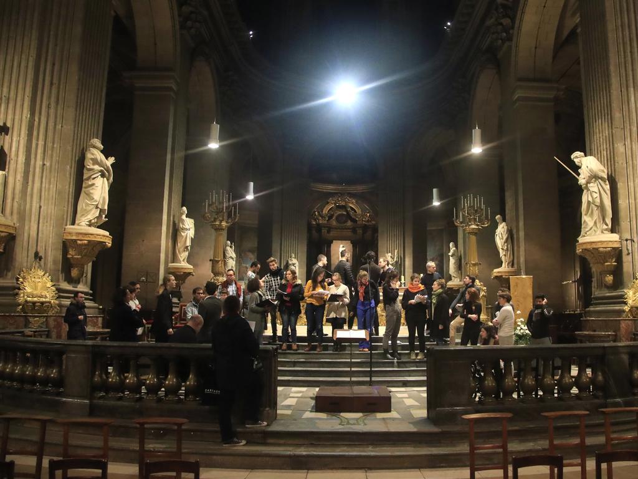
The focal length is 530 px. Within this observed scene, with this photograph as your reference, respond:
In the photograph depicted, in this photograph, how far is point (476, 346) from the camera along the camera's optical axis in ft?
18.1

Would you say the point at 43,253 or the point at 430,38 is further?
the point at 430,38

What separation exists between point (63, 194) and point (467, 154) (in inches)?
557

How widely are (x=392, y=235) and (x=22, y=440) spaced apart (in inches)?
761

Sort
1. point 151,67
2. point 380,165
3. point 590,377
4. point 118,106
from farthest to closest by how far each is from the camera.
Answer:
point 380,165
point 118,106
point 151,67
point 590,377

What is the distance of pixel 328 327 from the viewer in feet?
52.0

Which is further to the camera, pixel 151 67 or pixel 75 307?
pixel 151 67

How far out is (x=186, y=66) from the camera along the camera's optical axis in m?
15.3

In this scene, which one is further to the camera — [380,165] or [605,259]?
[380,165]

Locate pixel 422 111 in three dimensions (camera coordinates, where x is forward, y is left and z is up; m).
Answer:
(23.05, -4.53, 5.59)

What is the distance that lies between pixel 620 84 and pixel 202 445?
947cm

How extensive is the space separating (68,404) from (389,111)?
20.7m

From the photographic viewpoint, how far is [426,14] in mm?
24375

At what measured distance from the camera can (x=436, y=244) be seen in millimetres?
26469

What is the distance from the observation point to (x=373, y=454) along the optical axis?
4.80 metres

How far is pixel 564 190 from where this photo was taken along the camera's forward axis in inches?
911

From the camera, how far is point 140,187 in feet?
44.8

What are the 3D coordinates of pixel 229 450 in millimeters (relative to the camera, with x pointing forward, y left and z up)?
(4836, 819, -1932)

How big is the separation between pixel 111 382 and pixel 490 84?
51.8 feet

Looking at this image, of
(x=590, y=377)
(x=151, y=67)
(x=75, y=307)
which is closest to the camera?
(x=590, y=377)

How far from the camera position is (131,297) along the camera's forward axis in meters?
8.69

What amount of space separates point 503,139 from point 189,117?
34.2 ft

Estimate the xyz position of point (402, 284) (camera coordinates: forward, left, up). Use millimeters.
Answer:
(20609, -3272, -1764)
